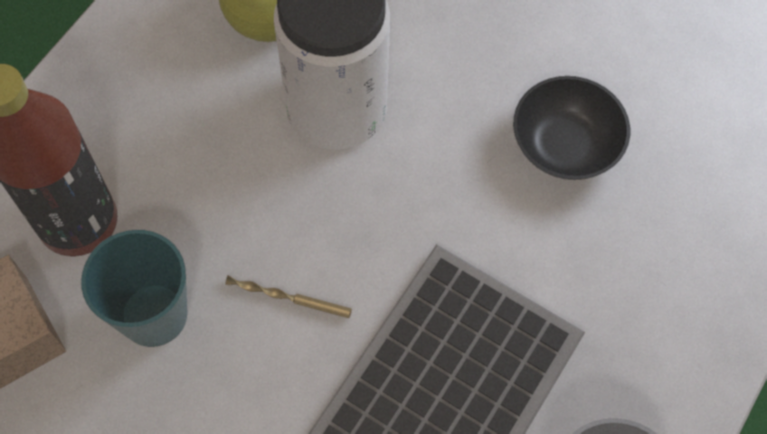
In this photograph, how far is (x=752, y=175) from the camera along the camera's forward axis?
2.906ft

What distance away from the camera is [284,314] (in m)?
0.833

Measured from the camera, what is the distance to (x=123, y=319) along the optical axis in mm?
824

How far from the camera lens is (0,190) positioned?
34.30 inches

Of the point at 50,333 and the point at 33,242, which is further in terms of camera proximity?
the point at 33,242

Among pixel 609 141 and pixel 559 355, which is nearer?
pixel 559 355

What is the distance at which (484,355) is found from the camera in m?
0.804

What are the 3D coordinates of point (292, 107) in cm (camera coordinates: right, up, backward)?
(-7.0, 8.5, -85.3)

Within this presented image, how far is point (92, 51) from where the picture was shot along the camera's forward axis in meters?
0.924

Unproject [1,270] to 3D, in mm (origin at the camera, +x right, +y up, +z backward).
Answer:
(-275, -39, -792)

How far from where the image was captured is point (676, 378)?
2.679ft

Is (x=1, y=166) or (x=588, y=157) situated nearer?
(x=1, y=166)

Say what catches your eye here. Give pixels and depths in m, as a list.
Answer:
- bowl (572, 127): 0.897 m

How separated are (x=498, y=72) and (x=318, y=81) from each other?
0.642 ft

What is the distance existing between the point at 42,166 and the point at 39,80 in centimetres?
21.8

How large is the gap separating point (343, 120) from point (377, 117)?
3.9cm

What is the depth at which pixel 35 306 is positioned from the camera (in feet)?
2.567

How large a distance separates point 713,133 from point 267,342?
399 millimetres
